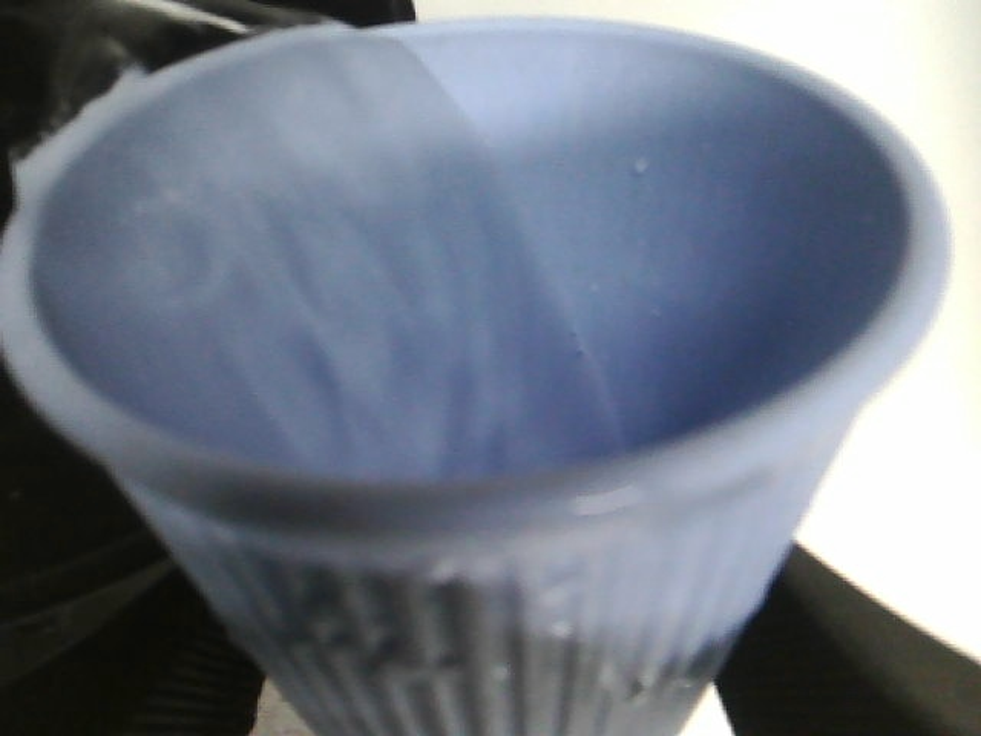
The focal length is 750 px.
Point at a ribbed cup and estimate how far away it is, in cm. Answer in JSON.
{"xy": [477, 353], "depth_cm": 12.8}
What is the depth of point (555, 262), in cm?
11.9
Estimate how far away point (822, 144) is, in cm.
8.2
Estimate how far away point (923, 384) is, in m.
0.327
